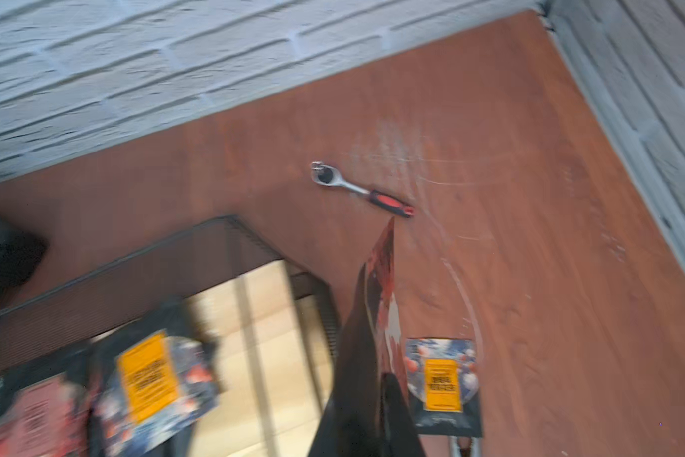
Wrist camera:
- width of the orange label at [146, 367] in scene: 4 centimeters
- depth reading for the red-black handle at [385, 201]: 45 centimeters
- closer: the red-handled ratchet wrench at [325, 176] or the orange label at [146, 367]: The orange label
